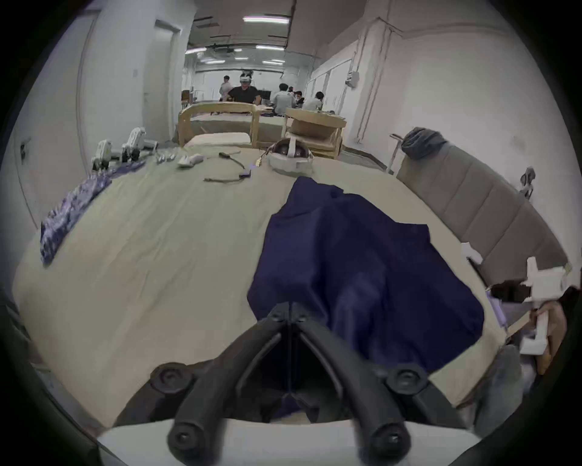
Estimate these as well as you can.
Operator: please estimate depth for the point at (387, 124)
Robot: 2.687 m.
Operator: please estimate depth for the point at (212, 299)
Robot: 0.246 m.
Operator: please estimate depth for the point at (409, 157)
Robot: 0.856 m.
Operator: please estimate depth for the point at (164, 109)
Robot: 1.986 m.
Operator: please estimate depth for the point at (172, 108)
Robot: 2.169 m.
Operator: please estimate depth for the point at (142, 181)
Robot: 0.472 m.
